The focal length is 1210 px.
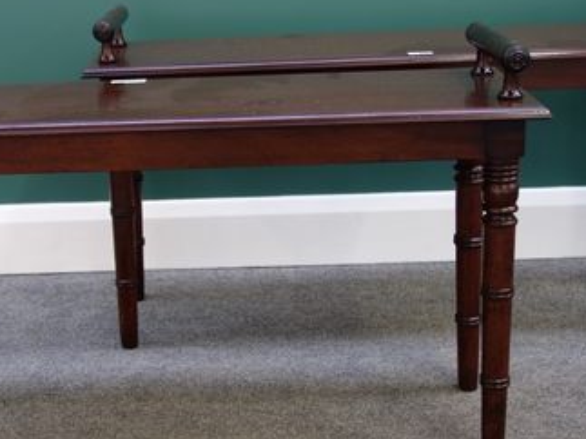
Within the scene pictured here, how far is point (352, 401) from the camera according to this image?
2.62 metres

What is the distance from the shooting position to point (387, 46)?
9.59 feet

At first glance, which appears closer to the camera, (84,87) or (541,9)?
(84,87)

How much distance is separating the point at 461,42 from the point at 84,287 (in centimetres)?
125

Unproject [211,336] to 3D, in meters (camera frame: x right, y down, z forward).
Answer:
(-0.20, 0.29, 3.03)

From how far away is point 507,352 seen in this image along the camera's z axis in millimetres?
2275

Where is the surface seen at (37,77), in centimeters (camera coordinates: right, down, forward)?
(-72, -40, 336)

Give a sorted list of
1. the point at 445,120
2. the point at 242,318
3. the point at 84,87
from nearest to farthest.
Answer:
the point at 445,120
the point at 84,87
the point at 242,318

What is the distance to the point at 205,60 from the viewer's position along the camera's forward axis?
2.80 metres

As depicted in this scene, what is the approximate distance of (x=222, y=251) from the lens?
3.50 m

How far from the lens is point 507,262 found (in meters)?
2.22

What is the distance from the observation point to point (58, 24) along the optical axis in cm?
333

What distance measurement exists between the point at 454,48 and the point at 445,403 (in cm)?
83

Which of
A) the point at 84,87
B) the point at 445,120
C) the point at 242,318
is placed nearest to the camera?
the point at 445,120

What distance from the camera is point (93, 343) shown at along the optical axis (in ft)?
9.82

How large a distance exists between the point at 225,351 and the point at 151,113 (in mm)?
901

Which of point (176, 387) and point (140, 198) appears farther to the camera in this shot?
point (140, 198)

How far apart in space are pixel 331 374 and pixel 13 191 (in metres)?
1.20

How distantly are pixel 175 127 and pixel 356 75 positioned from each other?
1.93ft

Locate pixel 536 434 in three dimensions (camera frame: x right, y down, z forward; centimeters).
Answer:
(49, 43, 245)

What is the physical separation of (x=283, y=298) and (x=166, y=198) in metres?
0.48

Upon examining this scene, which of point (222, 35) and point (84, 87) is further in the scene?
point (222, 35)

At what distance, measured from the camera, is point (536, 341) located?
293cm
